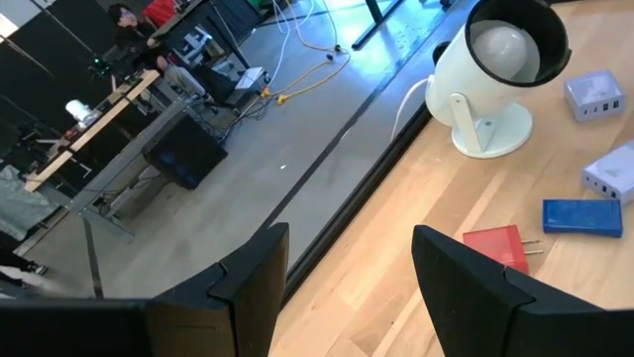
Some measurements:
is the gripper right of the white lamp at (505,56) No
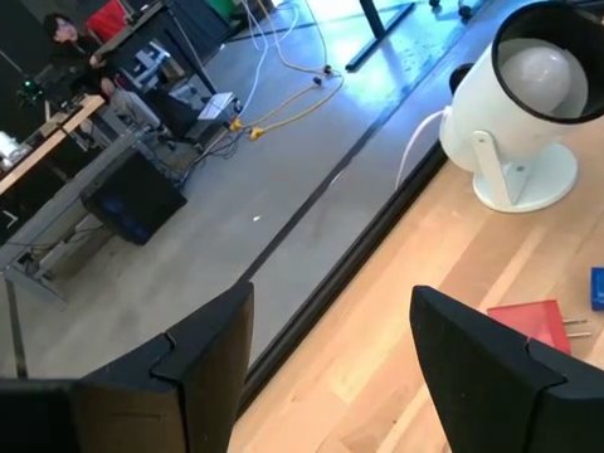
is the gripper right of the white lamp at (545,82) No
